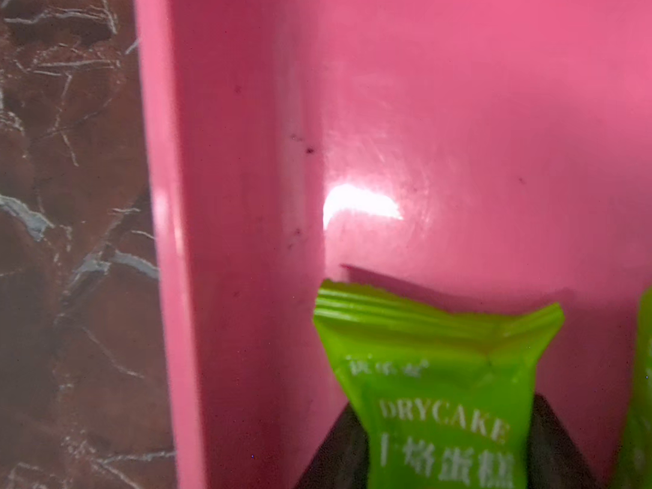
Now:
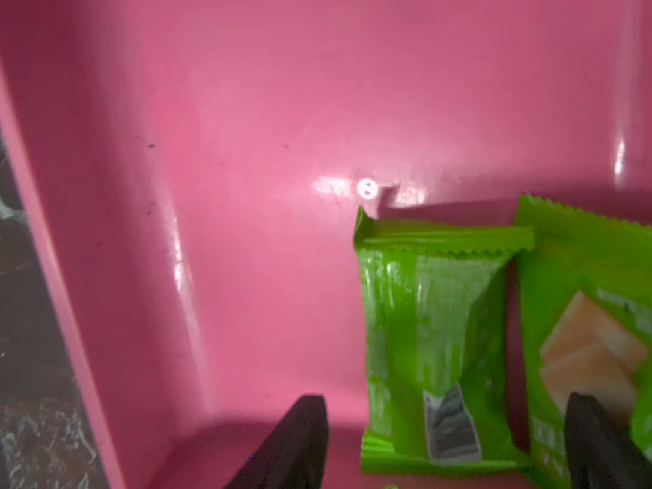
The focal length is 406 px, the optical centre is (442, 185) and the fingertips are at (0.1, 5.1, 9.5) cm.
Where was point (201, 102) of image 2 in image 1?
[389, 98]
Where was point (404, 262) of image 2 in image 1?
out of view
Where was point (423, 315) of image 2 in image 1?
out of view
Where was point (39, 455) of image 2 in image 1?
out of view
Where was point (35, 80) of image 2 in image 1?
[200, 28]
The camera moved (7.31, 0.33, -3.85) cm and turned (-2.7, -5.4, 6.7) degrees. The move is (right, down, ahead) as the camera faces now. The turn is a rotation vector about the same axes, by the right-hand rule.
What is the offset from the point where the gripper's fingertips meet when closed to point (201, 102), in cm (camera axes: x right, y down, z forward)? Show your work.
Same point in image 1: (389, 98)
Lens distortion: small
With the camera's turn undone = (389, 98) rotated by (2.7, 5.4, -6.7) degrees = (416, 83)
Parallax in x = 416 - 201 = 215 px
Pixels from centre = 416 - 442 = -26 px
Depth = (focal length * move right - pixels from centre * move ahead) / parallax = (406 * 7.31 - (-26) * (-3.85)) / 215 = (2967.86 - 100.1) / 215 = 2867.76 / 215 = 13.3 cm
Right of the camera ≈ -7.9 cm
Down from the camera ≈ -2.5 cm
From the fingertips = (right, down, depth) - fingertips = (-7.9, -2.5, 13.3) - (0.1, 5.1, 9.5) = (-8.0, -7.6, 3.8) cm
Would the fingertips close on that exact spot? no
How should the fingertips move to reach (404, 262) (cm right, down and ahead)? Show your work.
Same point in image 1: out of view, so can't triangulate
Depth by eye ≈ 10.6 cm
Right of the camera = (x - centre x) * depth / focal length = (404 - 442) * 10.6 / 406 = -1.0 cm
Down from the camera = (y - centre y) * depth / focal length = (262 - 185) * 10.6 / 406 = 2.0 cm
From the fingertips = (right, down, depth) - fingertips = (-1.0, 2.0, 10.6) - (0.1, 5.1, 9.5) = (-1.1, -3.1, 1.1) cm
Would the fingertips close on that exact spot? no
